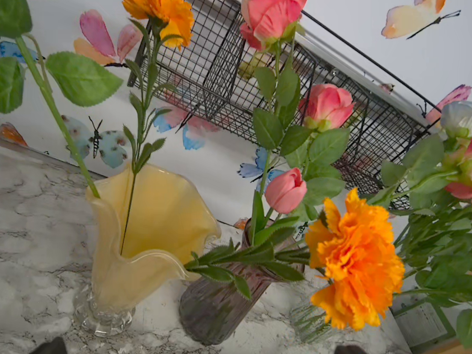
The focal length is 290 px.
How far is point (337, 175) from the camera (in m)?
0.397
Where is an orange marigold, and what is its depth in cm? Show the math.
Position in the image: (352, 242)
Opposite edges: (310, 263), (396, 255)
Span in pixels = sqrt((396 - 310)^2 + (263 - 255)^2) = 86 px
Actual span: about 5.0 cm
Depth = focal length * actual span / span in pixels = 290 * 5.0 / 86 = 16.9 cm
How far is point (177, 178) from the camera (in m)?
0.358
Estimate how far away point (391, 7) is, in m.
0.464
